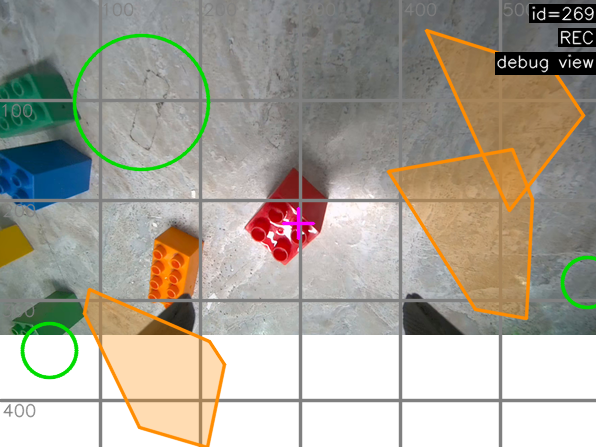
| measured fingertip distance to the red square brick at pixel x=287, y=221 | 4.3 cm. |
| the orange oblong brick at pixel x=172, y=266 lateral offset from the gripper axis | 10.0 cm to the left. |
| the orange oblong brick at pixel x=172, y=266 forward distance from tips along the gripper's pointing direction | 7.0 cm. |
